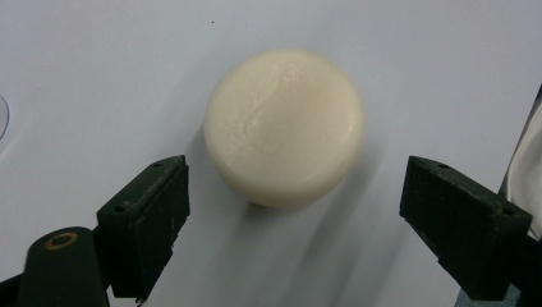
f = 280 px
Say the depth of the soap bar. approximately 105 mm
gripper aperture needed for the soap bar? approximately 62 mm
